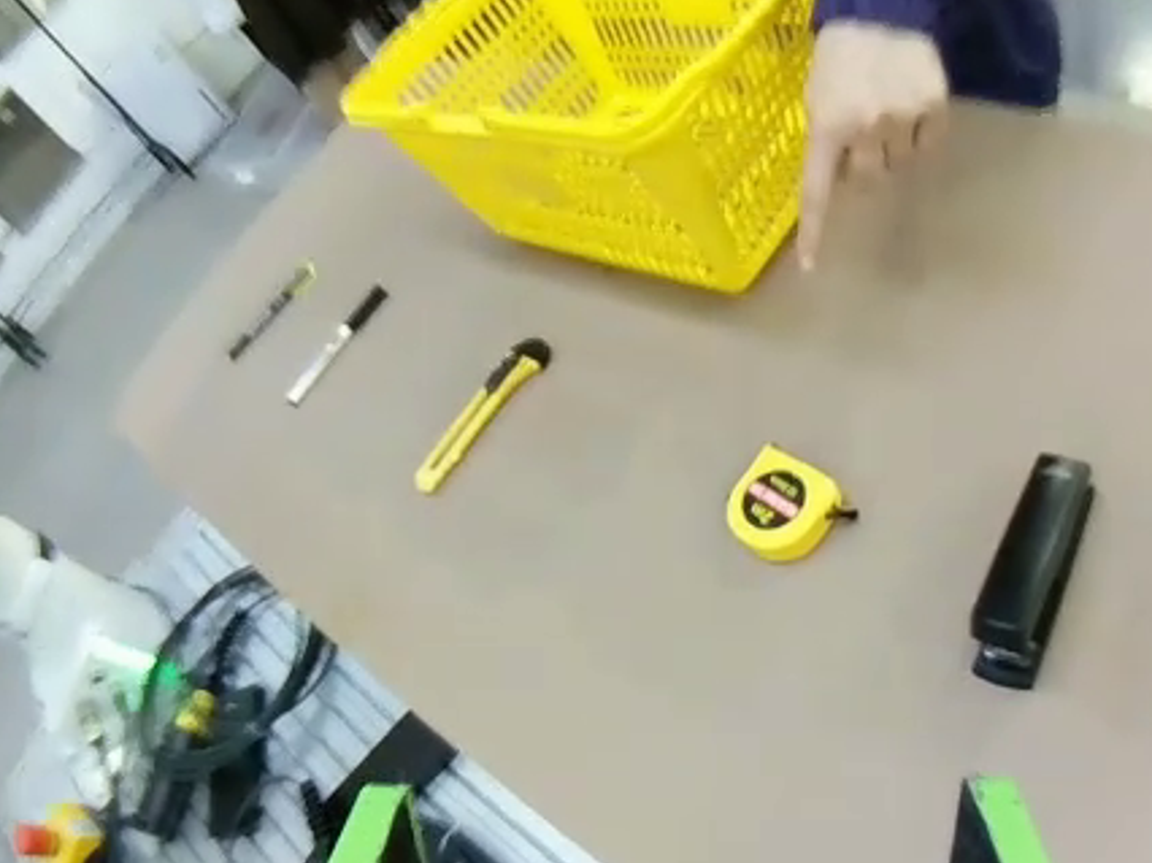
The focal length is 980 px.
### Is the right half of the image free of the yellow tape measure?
No.

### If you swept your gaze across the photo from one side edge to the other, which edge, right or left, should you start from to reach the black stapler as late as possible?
Left.

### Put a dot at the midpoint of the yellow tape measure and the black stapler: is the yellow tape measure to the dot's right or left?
Left.

